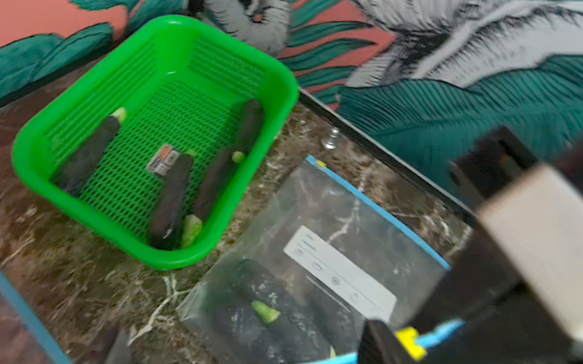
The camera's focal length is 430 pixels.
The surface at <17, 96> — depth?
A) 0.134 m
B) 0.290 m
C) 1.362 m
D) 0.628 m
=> D) 0.628 m
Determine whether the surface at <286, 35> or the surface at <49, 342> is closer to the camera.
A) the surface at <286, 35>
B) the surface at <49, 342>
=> B) the surface at <49, 342>
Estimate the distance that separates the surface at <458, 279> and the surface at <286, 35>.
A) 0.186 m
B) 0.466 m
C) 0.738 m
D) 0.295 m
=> C) 0.738 m
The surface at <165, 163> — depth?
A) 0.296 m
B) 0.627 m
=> B) 0.627 m
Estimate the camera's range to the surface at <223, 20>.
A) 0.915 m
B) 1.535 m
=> A) 0.915 m
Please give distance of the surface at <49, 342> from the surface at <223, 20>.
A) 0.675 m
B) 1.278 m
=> A) 0.675 m
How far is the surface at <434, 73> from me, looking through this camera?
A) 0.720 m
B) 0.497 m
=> A) 0.720 m
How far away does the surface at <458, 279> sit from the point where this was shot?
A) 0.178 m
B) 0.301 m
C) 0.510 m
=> A) 0.178 m
